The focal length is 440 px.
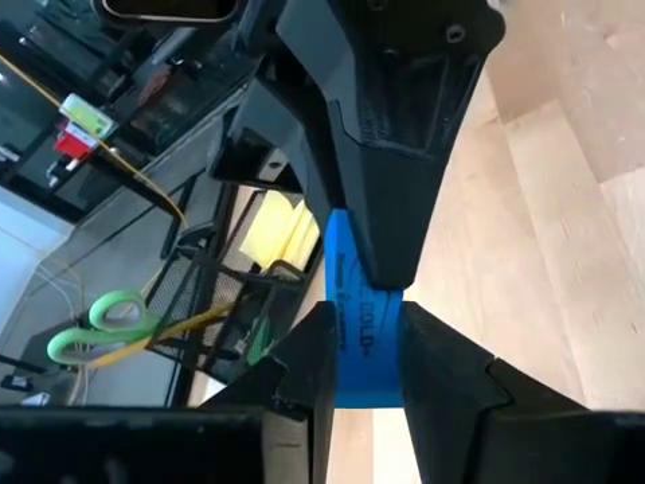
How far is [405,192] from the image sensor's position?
0.116 m

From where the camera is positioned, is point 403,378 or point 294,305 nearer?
point 403,378

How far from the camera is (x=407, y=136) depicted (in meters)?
0.119

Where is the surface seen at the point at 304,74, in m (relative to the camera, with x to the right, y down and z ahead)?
(-0.006, -0.060, 0.156)

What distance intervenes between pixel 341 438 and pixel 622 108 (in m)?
0.318

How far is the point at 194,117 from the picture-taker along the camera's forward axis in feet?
12.132

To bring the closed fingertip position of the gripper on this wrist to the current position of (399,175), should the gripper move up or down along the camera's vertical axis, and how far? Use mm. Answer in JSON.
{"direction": "up", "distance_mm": 38}

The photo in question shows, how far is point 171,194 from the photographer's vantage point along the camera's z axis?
3.367 meters

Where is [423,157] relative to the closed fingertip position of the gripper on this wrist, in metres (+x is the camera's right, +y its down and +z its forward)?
(0.016, -0.043, 0.010)

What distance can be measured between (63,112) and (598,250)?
236.0 cm

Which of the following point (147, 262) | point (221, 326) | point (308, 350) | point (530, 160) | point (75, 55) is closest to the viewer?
point (308, 350)

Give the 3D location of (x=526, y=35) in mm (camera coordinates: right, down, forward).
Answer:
(198, -201, 420)

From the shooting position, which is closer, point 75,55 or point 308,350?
point 308,350

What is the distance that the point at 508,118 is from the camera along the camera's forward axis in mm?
378

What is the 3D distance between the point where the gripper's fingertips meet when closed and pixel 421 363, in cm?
2.8

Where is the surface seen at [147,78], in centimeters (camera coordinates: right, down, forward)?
(-88.6, -82.5, 220.5)

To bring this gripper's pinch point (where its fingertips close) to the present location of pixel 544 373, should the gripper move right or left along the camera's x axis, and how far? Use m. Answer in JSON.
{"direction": "right", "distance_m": 0.121}

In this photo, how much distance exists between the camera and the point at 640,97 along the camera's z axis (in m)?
0.306

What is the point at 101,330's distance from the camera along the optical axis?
1.123ft

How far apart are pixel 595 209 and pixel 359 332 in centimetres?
24.9

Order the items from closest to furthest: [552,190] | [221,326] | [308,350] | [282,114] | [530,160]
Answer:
[308,350] → [282,114] → [552,190] → [530,160] → [221,326]

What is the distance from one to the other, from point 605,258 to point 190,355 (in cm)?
36.3

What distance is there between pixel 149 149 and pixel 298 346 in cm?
409.8

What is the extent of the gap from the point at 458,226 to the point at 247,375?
1.034 feet

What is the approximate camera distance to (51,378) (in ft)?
9.583

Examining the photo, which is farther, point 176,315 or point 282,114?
point 176,315

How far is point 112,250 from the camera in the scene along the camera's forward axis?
3.666 metres
